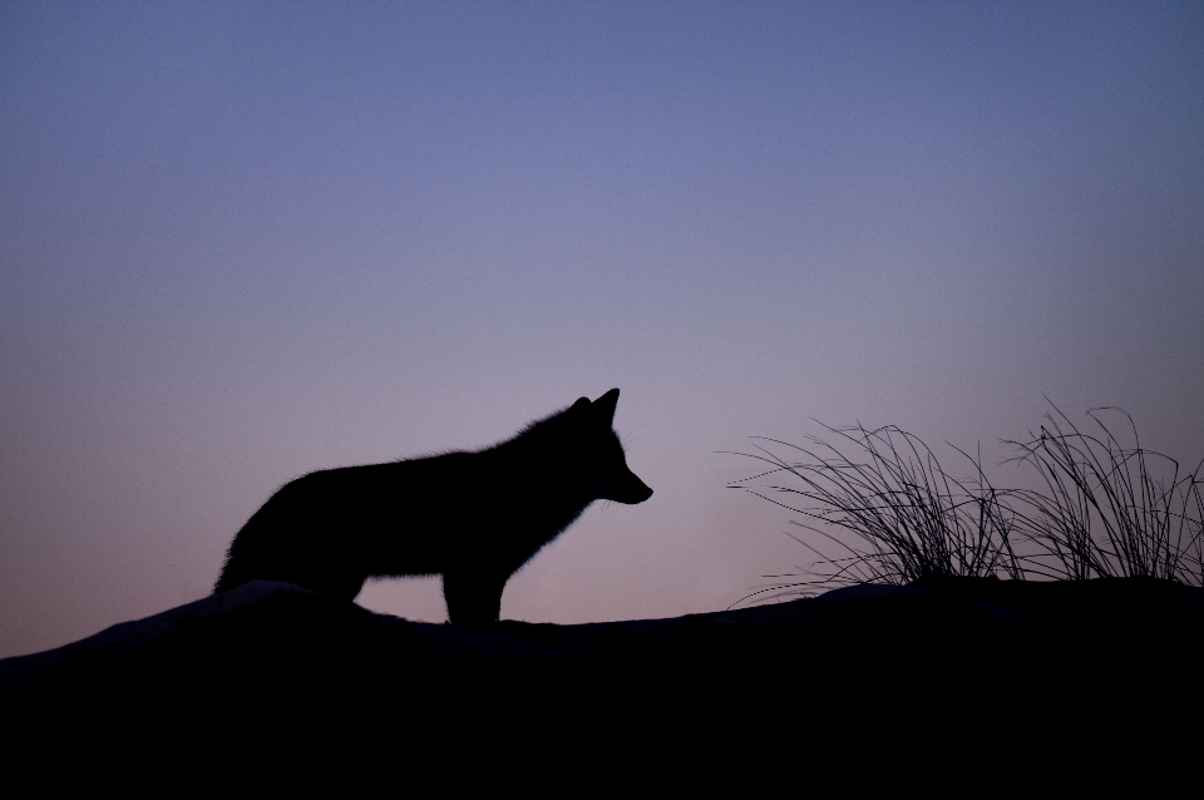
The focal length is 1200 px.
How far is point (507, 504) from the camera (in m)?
1.992
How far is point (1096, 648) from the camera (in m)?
0.919
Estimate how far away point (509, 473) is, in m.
2.034
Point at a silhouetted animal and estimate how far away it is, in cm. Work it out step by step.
Pixel: (440, 513)
Endpoints: (222, 569), (625, 464)
Apparent size = √((625 − 222)² + (569 − 464)²) = 416 px
Physical size ≈ 66.0 cm
Distance from the camera = focal length × physical size ÷ apparent size = 1200 × 66.0 ÷ 416 = 190.4 cm
